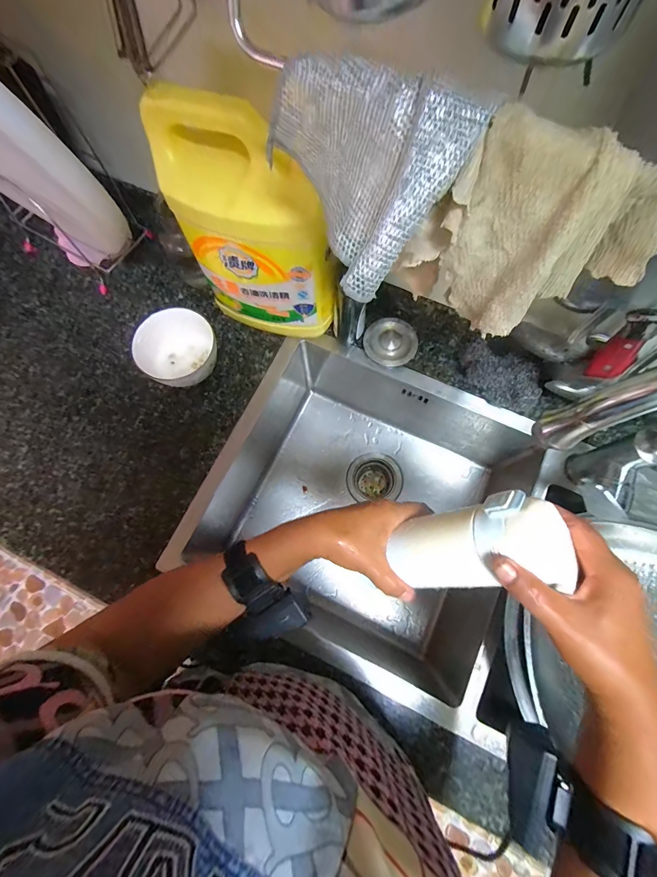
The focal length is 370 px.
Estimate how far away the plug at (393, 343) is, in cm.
58.9
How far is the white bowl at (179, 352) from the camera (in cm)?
57.1
